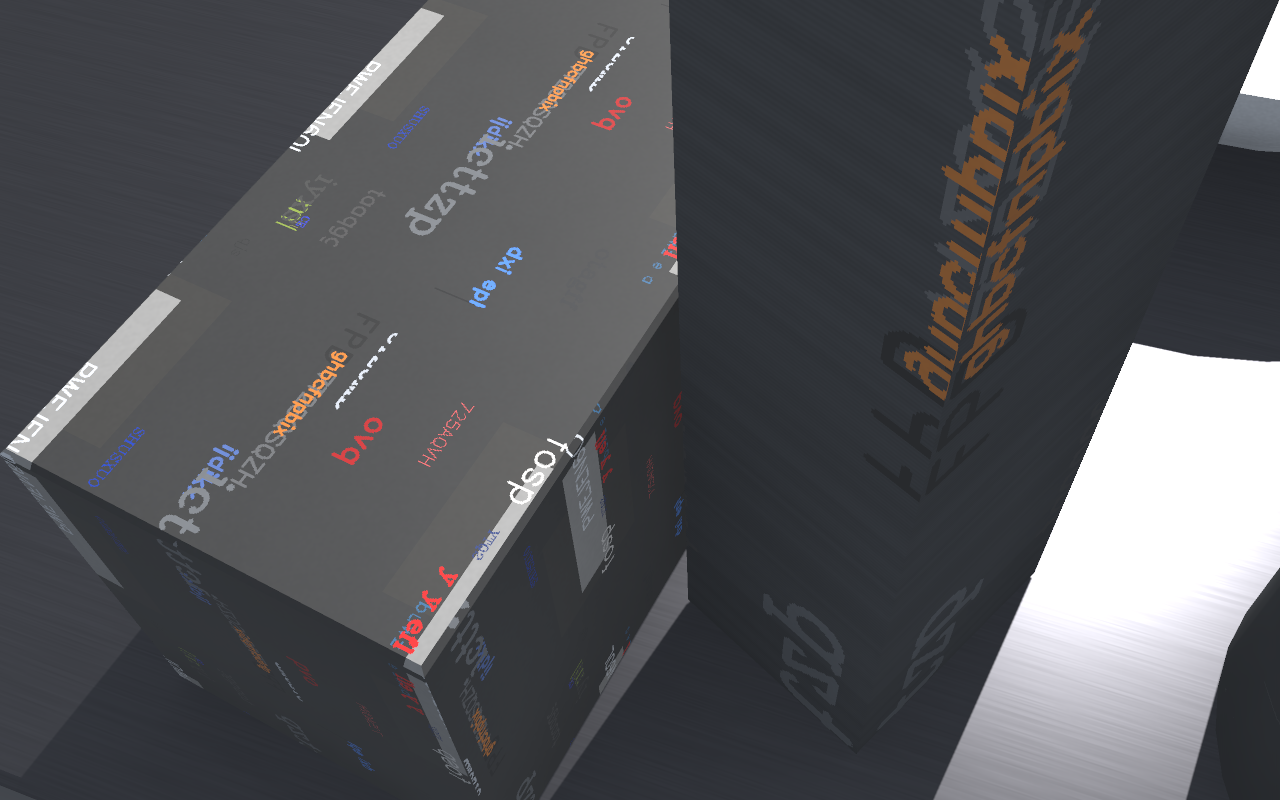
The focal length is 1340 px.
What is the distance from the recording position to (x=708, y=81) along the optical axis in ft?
0.425

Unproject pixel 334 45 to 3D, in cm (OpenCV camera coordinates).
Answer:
(-7.3, -8.4, 31.8)

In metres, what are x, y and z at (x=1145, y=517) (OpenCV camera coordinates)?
(0.089, 0.021, 0.236)

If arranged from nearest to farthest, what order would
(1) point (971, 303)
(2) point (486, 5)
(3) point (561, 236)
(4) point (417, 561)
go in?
(1) point (971, 303) → (4) point (417, 561) → (3) point (561, 236) → (2) point (486, 5)

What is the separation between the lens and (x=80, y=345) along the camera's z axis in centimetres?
26.9

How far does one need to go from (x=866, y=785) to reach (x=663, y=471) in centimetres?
6.0

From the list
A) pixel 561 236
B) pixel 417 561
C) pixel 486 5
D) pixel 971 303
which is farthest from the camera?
pixel 486 5

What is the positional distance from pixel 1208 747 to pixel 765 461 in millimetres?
97

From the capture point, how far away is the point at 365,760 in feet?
0.663

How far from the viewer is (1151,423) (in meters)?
0.247

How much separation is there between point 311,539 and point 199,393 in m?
0.028

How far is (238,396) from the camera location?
0.171 metres

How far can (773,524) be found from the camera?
0.183 meters

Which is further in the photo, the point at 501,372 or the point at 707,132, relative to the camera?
the point at 501,372

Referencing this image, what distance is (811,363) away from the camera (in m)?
0.148

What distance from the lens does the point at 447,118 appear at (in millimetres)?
199

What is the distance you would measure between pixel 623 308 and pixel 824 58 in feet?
0.222

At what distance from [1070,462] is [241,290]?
4.73 inches

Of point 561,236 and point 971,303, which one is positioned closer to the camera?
point 971,303

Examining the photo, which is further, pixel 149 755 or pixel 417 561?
pixel 149 755

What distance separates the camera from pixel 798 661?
208mm

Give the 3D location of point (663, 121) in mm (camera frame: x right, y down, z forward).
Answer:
(3, -41, 197)

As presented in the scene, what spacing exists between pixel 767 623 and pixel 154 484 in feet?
0.308
